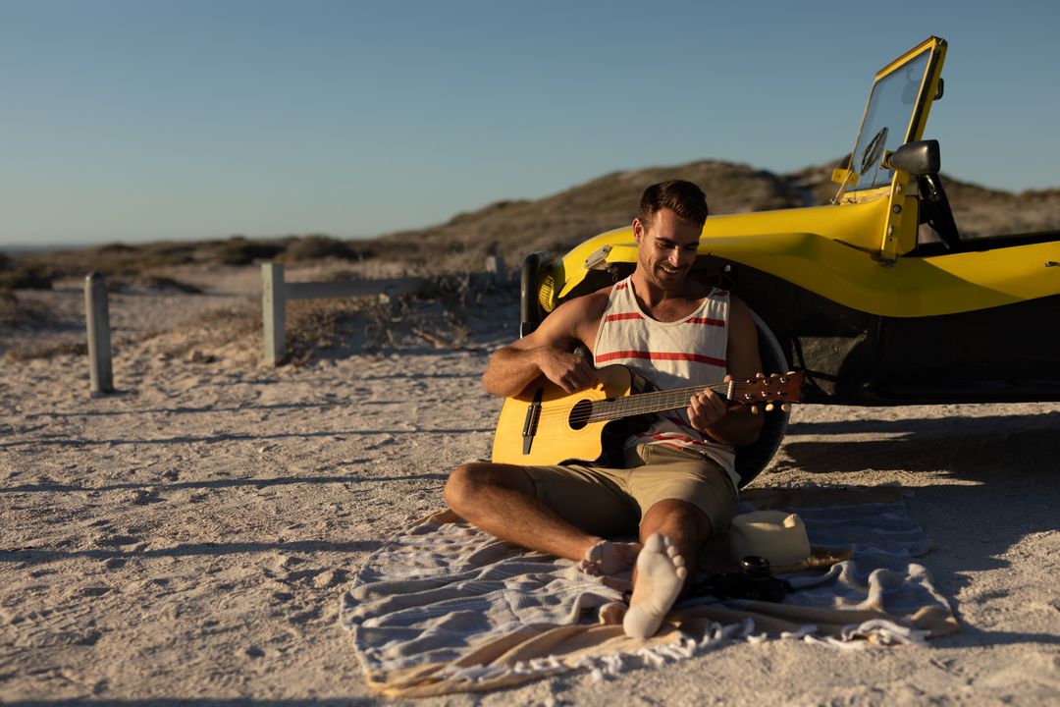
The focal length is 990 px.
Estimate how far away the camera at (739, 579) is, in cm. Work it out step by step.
Endpoints: (695, 584), (792, 590)
Actual size ≈ 34.6 cm
Apparent size = √((792 − 695)² + (590 − 584)²) = 97 px
Depth = focal length × actual size / apparent size = 990 × 34.6 / 97 = 353.1 cm
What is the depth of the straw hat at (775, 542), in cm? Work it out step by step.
Endpoints: (729, 540), (809, 540)
Actual size ≈ 31.3 cm
Apparent size = 809 − 729 = 80 px
Depth = focal length × actual size / apparent size = 990 × 31.3 / 80 = 387.3 cm
